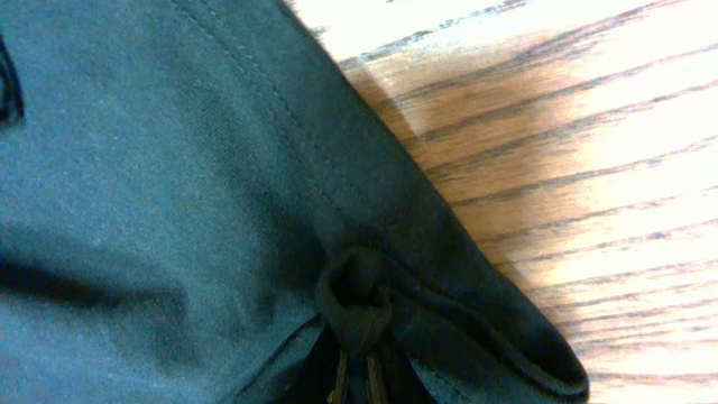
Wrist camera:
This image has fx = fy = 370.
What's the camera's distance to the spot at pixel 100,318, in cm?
roughly 11.2 centimeters
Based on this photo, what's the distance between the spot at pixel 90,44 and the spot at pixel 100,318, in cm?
roughly 7.9 centimeters
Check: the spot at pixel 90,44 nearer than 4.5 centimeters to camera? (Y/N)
N
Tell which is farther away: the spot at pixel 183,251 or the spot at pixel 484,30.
the spot at pixel 183,251
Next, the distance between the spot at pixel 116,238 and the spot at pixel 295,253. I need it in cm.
roughly 5.4 centimeters
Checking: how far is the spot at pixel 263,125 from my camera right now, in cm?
roughly 8.7 centimeters
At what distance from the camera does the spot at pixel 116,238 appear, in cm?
roughly 10.4 centimeters
